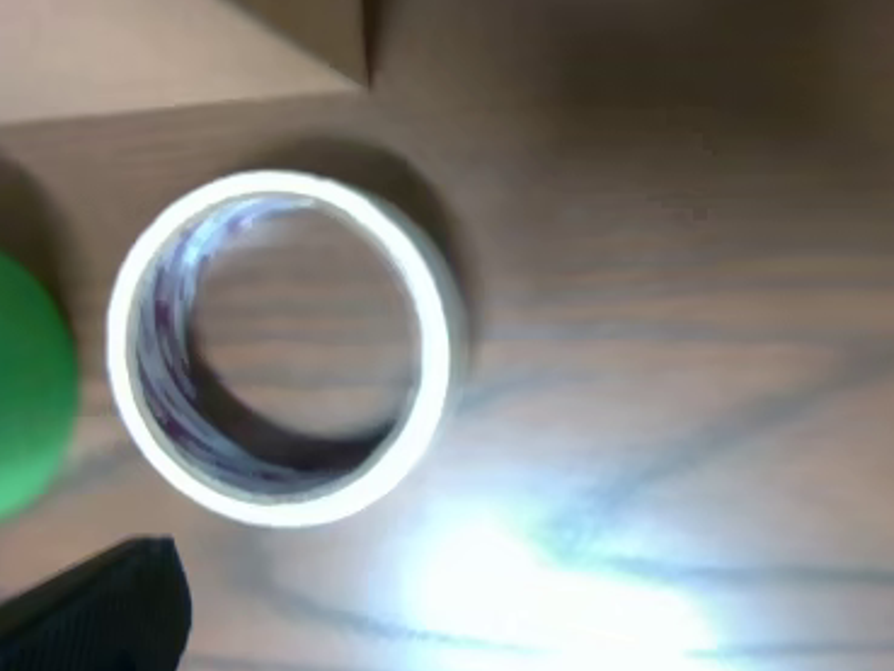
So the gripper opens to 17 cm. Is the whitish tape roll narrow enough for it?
Yep.
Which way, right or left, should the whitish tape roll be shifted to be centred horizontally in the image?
Right.
